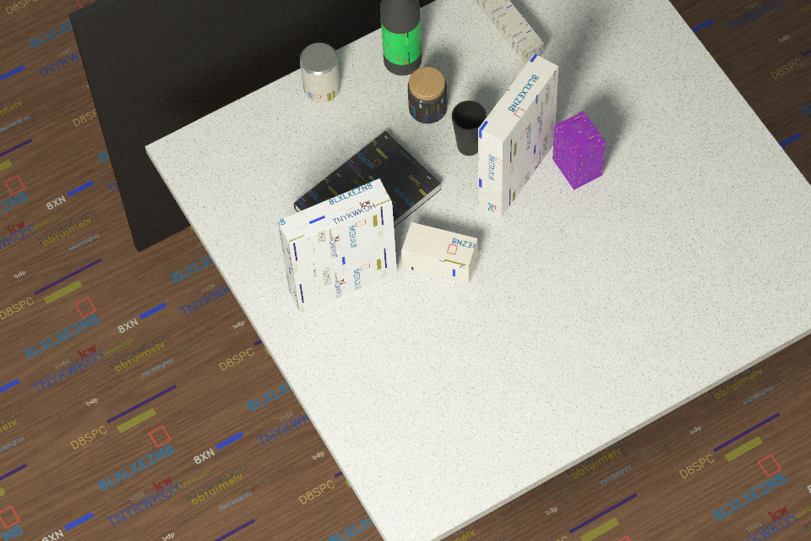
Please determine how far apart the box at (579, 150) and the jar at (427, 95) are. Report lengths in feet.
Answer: 1.0
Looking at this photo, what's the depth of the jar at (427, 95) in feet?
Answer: 14.4
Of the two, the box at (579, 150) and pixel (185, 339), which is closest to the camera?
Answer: box at (579, 150)
